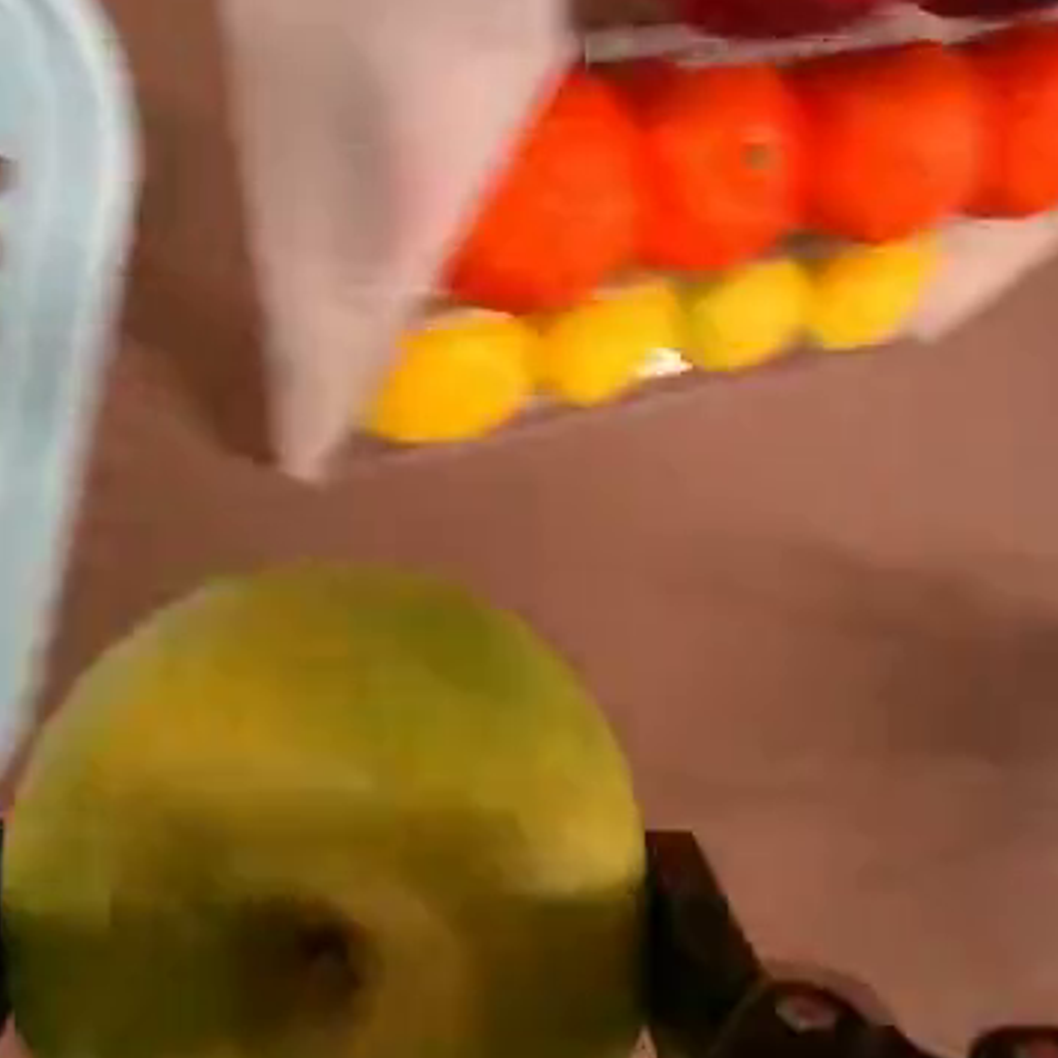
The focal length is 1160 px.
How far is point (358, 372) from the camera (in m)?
0.39
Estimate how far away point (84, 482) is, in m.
0.46
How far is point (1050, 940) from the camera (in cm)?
88.8
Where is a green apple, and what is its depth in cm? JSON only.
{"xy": [325, 860], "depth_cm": 11.5}
